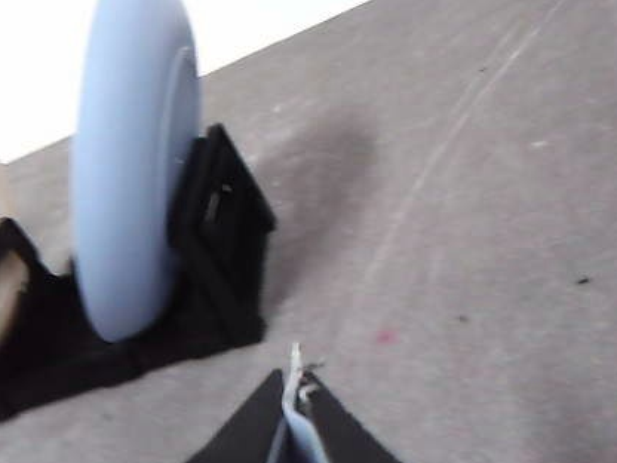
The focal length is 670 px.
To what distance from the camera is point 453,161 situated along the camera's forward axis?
1.349ft

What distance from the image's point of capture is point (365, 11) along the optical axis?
0.714 metres

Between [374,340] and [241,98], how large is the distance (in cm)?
40.1

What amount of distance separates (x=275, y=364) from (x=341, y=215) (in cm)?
11.9

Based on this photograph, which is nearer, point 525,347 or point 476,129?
point 525,347

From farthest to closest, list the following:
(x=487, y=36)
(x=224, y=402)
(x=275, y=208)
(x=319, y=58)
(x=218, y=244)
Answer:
1. (x=319, y=58)
2. (x=487, y=36)
3. (x=275, y=208)
4. (x=218, y=244)
5. (x=224, y=402)

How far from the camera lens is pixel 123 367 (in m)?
0.371

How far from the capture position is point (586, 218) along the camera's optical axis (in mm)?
321

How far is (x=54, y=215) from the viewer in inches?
24.93

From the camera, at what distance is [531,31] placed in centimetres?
50.4

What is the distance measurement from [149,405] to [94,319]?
6.4 centimetres

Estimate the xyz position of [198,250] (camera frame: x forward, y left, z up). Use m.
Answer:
(0.330, 0.055, -0.009)

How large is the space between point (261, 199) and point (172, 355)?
0.396ft

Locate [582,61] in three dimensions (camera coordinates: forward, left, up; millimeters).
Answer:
(439, -175, 108)

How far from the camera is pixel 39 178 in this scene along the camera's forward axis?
29.22 inches

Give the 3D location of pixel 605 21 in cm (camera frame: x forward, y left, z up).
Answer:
(46.7, -20.1, 14.2)

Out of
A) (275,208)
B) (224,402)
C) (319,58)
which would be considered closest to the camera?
(224,402)

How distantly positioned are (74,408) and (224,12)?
1.656ft

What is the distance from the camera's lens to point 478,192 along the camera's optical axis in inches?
14.77

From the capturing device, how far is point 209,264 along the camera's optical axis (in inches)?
13.24

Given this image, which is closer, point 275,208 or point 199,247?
point 199,247

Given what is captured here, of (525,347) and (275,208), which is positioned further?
(275,208)

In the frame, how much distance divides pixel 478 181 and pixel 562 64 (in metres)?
0.125
